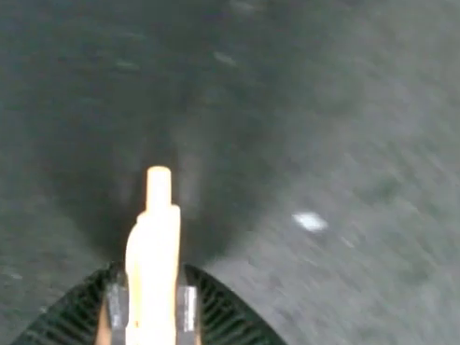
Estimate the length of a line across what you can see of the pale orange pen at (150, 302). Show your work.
True span ≈ 1.4 cm
Edges: (129, 302), (176, 303)
Span in pixels = √((176 − 129)² + (303 − 302)²) = 47 px
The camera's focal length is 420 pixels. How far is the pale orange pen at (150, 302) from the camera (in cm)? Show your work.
Distance from the camera = focal length × true span ÷ span in pixels = 420 × 1.4 ÷ 47 = 12.5 cm
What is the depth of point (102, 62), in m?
0.12
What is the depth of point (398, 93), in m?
0.13
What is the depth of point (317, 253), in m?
0.14
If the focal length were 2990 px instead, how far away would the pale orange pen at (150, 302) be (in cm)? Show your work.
Distance from the camera = focal length × true span ÷ span in pixels = 2990 × 1.4 ÷ 47 = 89.1 cm
